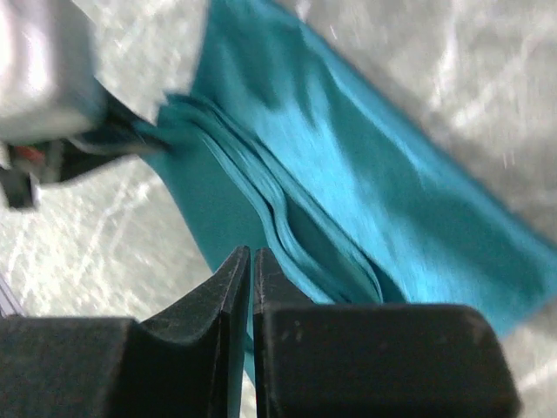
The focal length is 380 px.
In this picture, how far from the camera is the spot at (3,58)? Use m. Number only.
0.102
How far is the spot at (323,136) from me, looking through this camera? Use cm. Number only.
21.3
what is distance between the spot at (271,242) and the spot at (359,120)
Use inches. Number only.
3.5
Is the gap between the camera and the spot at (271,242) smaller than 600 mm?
yes
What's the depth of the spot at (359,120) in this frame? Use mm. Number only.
201
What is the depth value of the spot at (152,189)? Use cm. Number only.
31.8
